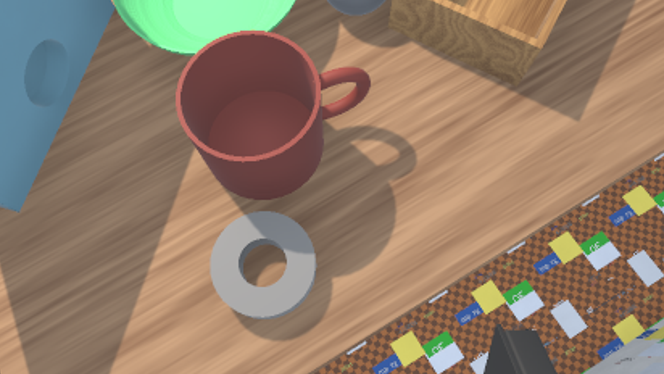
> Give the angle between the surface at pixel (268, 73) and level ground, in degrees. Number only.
90
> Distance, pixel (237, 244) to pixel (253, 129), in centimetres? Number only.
9
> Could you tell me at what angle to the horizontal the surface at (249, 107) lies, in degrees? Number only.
0
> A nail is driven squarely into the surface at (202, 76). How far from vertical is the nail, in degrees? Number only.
90
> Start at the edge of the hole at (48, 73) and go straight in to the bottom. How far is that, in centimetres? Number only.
2
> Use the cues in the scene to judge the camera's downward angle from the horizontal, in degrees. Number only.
73
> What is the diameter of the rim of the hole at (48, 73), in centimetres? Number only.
5
